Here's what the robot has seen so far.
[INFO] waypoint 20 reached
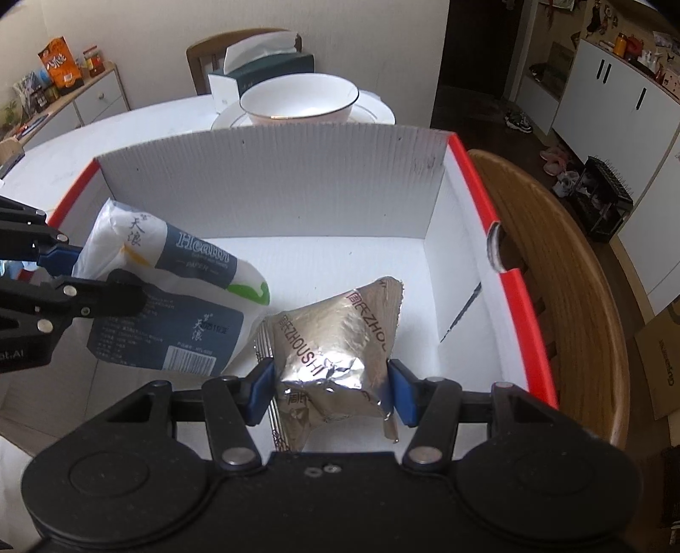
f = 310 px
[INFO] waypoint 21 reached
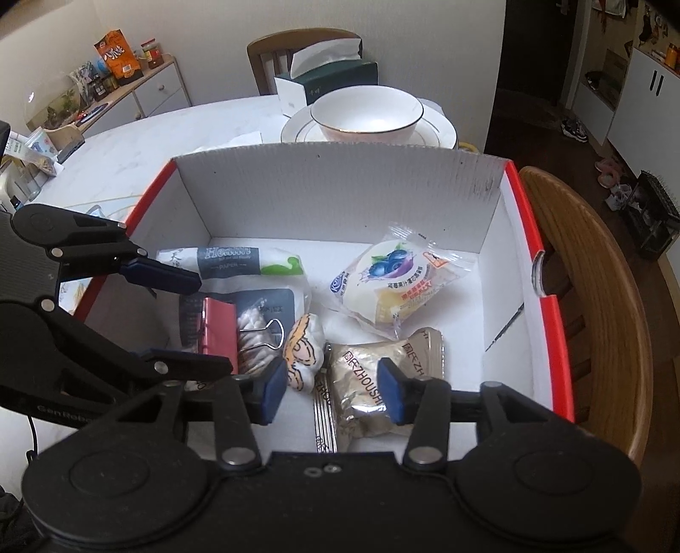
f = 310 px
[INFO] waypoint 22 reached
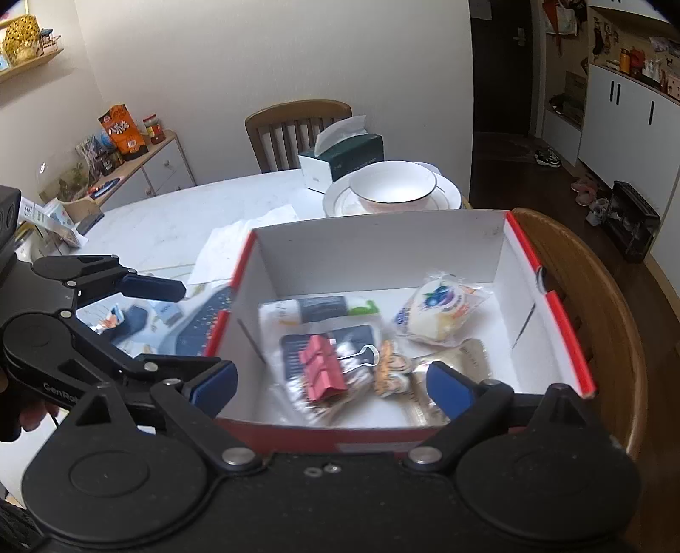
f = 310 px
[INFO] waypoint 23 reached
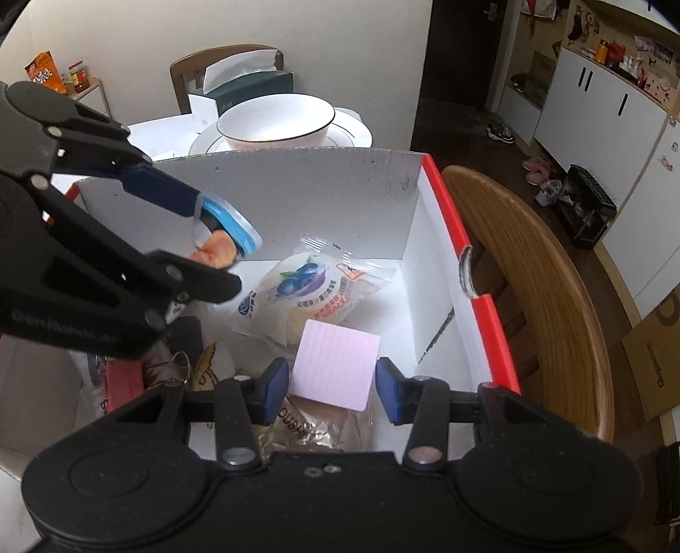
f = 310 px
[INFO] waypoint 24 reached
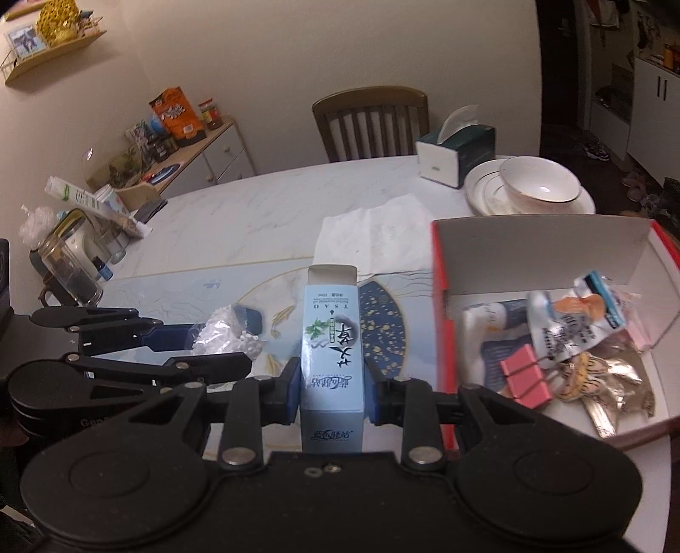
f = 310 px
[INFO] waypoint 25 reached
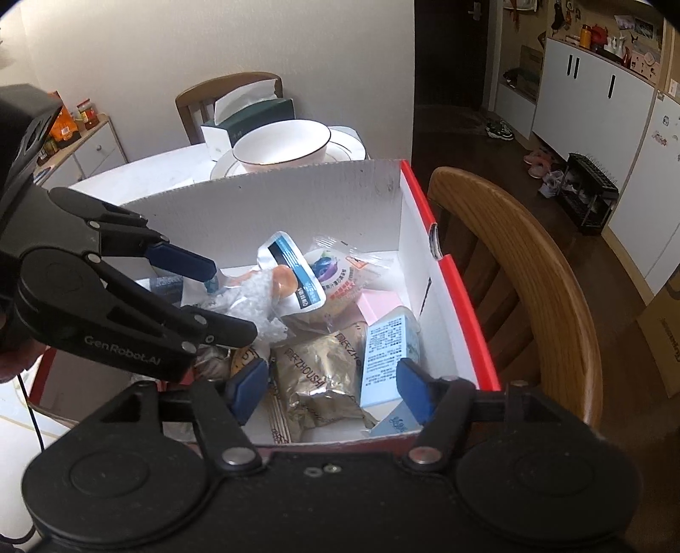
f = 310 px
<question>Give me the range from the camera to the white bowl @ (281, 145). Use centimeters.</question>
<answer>36.8</answer>
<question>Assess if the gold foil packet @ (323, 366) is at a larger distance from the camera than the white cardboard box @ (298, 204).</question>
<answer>Nope</answer>
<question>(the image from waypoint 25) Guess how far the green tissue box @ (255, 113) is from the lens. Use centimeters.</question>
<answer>45.0</answer>
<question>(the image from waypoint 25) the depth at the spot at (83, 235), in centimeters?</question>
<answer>12.7</answer>
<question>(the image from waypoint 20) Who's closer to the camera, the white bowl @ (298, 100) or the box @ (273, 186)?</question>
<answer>box</answer>
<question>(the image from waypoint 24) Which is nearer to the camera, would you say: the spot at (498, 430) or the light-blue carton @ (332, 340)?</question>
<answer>spot at (498, 430)</answer>
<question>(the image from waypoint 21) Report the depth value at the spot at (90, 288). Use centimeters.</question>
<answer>16.5</answer>
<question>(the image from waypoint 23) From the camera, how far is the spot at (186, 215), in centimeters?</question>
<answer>17.1</answer>
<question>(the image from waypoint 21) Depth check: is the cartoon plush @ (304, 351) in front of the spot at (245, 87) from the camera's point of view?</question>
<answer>Yep</answer>
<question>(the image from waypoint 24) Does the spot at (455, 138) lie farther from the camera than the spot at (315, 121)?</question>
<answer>Nope</answer>
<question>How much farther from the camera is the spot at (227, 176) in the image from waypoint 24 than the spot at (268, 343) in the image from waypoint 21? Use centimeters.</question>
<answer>94.9</answer>
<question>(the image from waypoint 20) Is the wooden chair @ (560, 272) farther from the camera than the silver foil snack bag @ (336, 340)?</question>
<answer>Yep</answer>
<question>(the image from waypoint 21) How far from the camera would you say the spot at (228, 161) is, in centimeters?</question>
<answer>23.6</answer>
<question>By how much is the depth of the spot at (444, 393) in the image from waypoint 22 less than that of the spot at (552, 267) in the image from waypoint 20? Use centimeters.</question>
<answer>15.2</answer>
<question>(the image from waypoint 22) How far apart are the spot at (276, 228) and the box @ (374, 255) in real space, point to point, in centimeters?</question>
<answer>11.1</answer>
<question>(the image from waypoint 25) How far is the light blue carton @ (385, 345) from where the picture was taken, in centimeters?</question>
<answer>20.8</answer>
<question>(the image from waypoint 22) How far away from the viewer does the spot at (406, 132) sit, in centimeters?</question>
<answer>117.1</answer>
